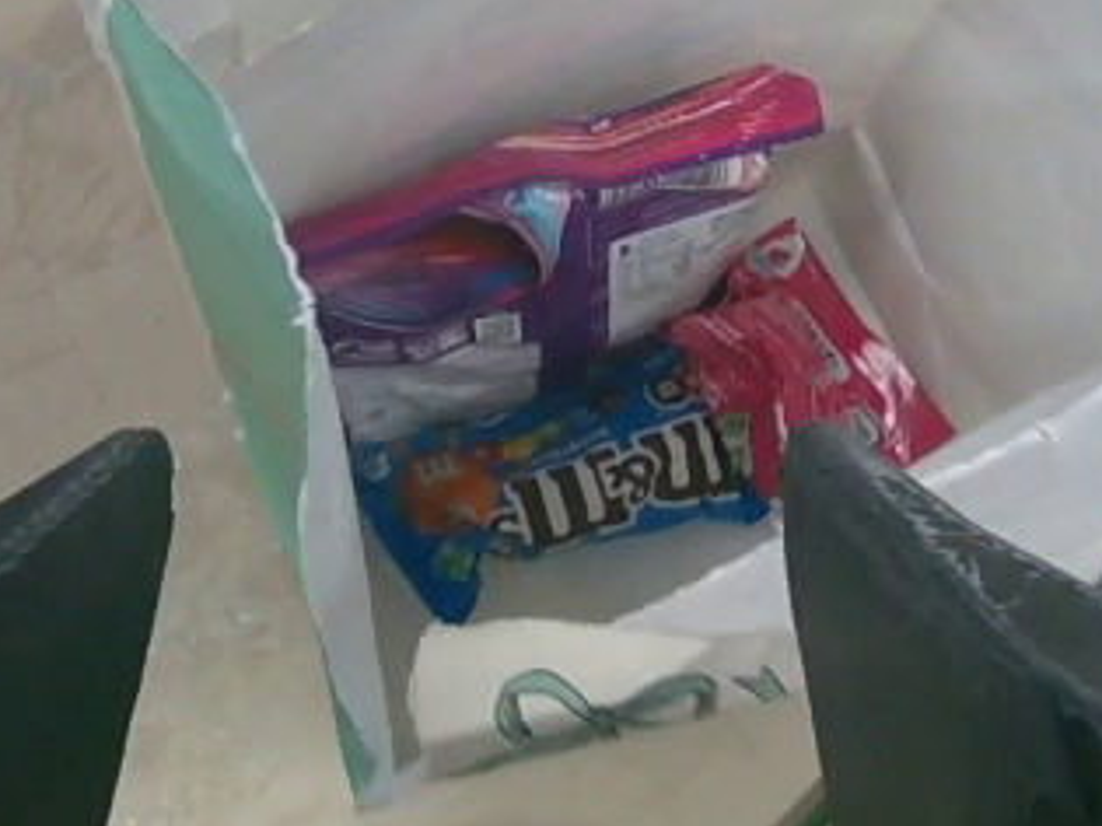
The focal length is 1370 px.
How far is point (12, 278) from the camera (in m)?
0.44
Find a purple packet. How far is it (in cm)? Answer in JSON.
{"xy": [474, 285], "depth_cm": 33.3}
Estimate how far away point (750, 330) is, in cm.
39.4
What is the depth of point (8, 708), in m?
0.10
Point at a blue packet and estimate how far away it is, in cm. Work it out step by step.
Location: (620, 453)
Edge pixels: (382, 539), (739, 417)
Span in the image = √((739 - 382)² + (539 - 417)²) = 377 px
Physical span ≈ 11.0 cm
Depth = focal length × physical span / span in the image = 1370 × 11.0 / 377 = 40.0 cm
